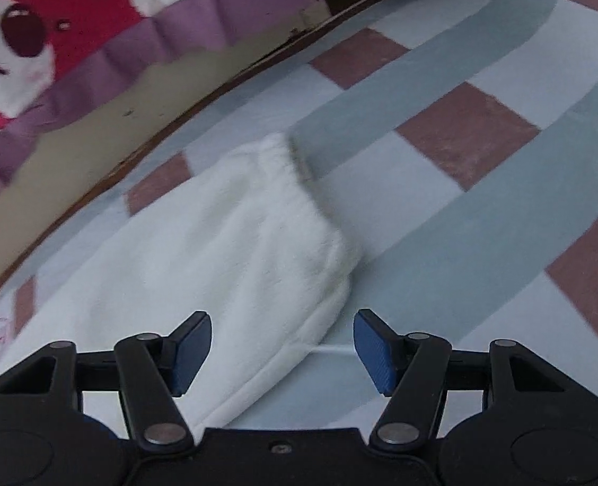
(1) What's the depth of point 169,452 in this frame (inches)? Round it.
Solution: Roughly 2 inches.
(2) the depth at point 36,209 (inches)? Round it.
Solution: Roughly 13 inches.
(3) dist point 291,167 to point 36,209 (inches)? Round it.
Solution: Roughly 12 inches.
